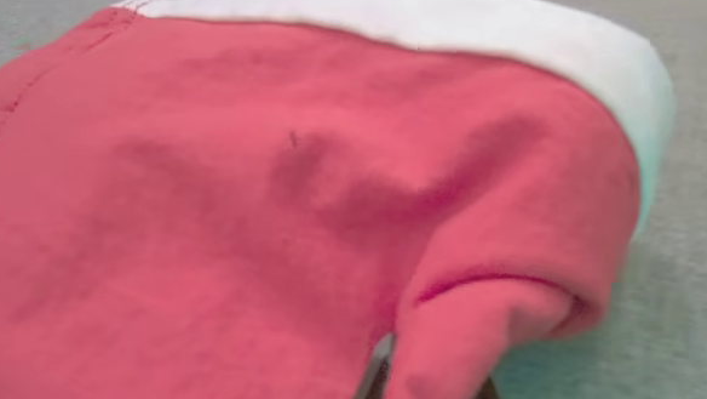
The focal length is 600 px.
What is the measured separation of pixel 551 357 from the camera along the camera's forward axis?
11.3 centimetres

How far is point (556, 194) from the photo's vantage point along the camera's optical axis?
9.2cm

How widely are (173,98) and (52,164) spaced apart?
2.8cm

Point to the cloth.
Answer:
(126, 301)

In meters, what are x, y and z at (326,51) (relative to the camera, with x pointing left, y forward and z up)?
(0.005, 0.132, 0.030)

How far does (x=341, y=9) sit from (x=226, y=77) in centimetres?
2.9

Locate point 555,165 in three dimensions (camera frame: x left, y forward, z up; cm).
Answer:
(-3.2, 9.4, 0.5)

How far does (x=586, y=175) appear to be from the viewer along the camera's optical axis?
3.72 inches

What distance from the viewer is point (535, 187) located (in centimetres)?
9.3

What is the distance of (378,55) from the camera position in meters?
0.126

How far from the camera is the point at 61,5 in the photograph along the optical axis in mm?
296

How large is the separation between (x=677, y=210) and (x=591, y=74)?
0.054 metres

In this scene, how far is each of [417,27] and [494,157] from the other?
0.129ft

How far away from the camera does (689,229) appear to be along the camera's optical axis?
0.436 ft

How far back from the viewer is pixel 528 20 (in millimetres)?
120
